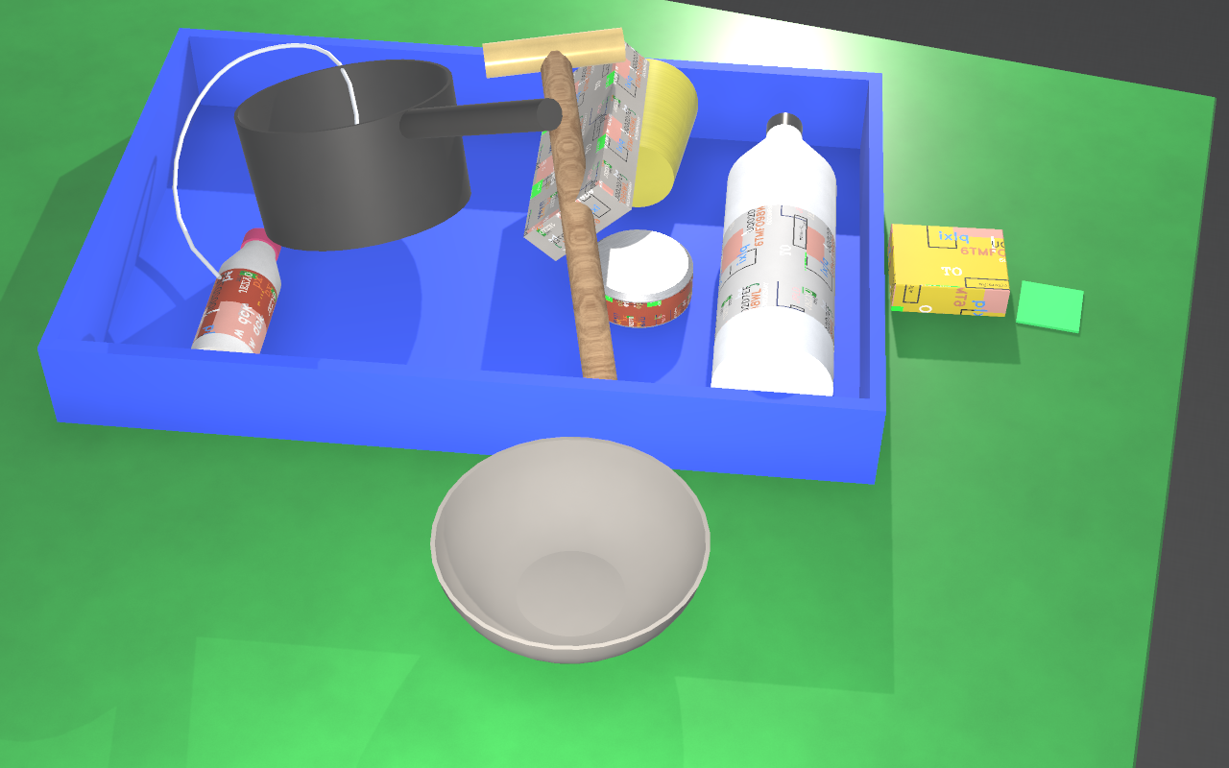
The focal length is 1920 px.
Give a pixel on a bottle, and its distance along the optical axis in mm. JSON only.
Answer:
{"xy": [242, 298], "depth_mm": 1437}

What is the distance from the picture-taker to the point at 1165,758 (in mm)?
2229

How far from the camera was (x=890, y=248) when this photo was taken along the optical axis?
153.9 centimetres

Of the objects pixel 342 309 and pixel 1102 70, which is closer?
pixel 342 309

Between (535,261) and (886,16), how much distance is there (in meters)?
1.92

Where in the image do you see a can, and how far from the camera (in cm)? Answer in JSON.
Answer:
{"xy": [644, 277], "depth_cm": 147.8}

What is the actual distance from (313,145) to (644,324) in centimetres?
28.6

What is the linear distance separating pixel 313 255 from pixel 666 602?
460mm

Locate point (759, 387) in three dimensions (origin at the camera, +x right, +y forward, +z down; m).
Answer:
(0.104, 1.381, 0.002)

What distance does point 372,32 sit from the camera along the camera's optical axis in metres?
1.77

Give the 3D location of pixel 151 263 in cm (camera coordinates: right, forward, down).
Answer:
(-37.1, 153.5, -9.6)

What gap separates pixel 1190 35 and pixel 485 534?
2.35m

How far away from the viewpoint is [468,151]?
1.64 metres

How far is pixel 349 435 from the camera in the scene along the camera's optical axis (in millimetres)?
1394

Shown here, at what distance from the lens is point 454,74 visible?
5.373 feet

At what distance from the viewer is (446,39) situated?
1766 mm

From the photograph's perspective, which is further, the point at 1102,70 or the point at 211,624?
the point at 1102,70

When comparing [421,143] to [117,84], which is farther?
[117,84]

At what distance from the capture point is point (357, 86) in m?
1.55
